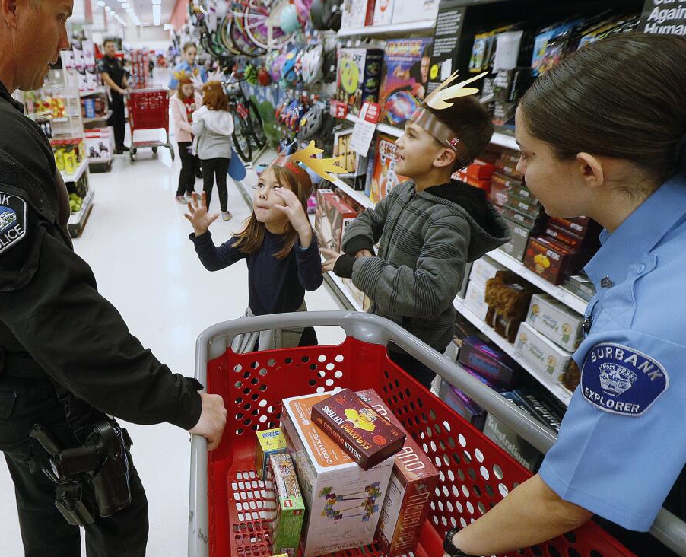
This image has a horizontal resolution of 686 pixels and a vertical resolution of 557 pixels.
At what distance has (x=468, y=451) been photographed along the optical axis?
1039 millimetres

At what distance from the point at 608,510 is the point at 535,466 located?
106 centimetres

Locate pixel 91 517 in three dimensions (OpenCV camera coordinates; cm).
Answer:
(-63, 60, 118)

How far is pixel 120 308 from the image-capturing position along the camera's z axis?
3.69 m

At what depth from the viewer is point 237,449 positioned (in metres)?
1.25

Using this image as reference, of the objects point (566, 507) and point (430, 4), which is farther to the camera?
point (430, 4)

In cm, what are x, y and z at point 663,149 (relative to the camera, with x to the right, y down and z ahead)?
(47, -19, 77)

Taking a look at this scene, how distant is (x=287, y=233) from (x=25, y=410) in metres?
1.15

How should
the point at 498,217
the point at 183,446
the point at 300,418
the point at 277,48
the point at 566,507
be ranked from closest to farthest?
the point at 566,507 < the point at 300,418 < the point at 498,217 < the point at 183,446 < the point at 277,48

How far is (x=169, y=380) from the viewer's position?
3.30ft

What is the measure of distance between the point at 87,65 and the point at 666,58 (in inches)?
322

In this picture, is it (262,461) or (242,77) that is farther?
(242,77)

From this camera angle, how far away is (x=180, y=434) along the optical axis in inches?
96.5

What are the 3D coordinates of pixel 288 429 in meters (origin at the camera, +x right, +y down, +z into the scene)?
(-0.12, 0.33, 1.08)

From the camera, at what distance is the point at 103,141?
7792mm

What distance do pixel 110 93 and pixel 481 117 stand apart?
31.0 feet

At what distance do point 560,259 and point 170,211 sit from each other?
5.26 metres

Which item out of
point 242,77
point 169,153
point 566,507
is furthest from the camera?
point 169,153

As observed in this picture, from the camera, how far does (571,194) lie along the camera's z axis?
2.88ft

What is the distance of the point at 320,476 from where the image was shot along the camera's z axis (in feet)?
3.01

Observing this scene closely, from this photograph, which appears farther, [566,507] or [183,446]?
[183,446]

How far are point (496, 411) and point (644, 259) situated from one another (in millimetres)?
384

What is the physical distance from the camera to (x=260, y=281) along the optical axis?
2.01 metres
